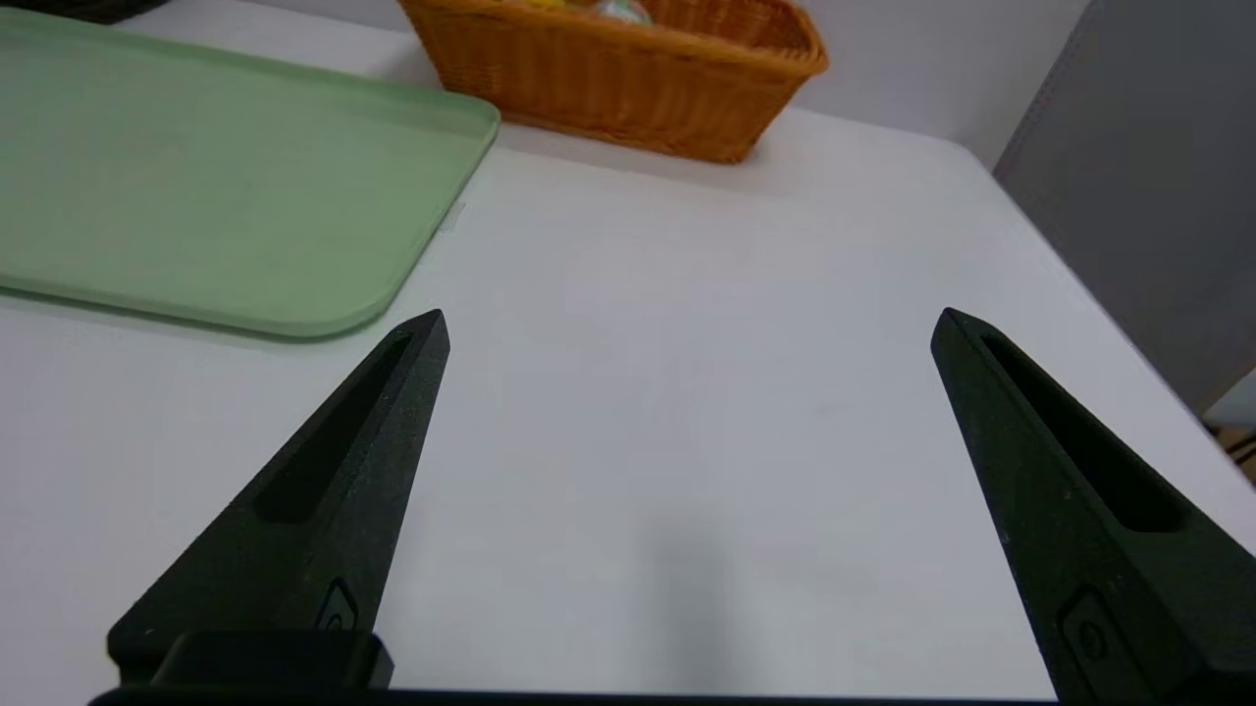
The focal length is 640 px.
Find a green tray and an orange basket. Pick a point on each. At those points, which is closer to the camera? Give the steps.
Green tray: pixel (233, 182), depth ≈ 33.3 cm
Orange basket: pixel (673, 86), depth ≈ 41.6 cm
Comparison: 33.3 < 41.6
Closer: green tray
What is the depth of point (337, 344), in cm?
26.0
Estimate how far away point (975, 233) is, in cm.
44.9
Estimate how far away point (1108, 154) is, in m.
0.662
